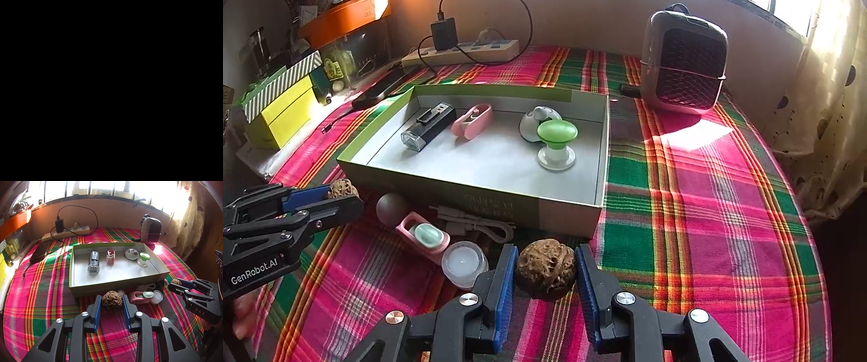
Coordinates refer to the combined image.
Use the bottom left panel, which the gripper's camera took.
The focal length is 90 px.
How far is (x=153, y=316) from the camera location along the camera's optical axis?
0.144m

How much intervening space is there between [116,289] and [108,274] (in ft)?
0.163

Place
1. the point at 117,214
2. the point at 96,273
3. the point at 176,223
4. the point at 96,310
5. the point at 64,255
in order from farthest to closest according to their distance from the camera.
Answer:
the point at 176,223
the point at 117,214
the point at 64,255
the point at 96,273
the point at 96,310

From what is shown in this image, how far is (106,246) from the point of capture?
0.829 feet

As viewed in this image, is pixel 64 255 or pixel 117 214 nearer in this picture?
pixel 64 255

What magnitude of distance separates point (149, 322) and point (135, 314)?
1.7cm

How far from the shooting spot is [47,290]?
154 millimetres

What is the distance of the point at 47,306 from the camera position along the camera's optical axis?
0.425 feet

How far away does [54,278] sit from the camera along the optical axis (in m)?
0.179

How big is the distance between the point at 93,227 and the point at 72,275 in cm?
40.5

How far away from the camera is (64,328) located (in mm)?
61

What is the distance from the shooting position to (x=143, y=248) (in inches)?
11.34

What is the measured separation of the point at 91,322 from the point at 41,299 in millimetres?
148

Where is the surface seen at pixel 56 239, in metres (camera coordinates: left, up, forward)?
(0.258, 0.170, 0.319)

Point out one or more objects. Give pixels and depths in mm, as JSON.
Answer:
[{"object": "brown walnut", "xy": [112, 303], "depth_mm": 104}, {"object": "pink clip", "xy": [111, 257], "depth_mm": 236}, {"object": "green box", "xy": [97, 289], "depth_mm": 151}, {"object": "flashlight", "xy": [94, 262], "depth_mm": 196}, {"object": "power bank", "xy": [40, 252], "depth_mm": 228}, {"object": "green-topped knob", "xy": [143, 259], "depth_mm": 234}]

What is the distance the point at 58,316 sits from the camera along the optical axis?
0.123 metres

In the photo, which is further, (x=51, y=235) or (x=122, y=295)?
(x=51, y=235)

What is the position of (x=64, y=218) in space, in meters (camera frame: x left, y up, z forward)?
(0.271, 0.329, 0.364)
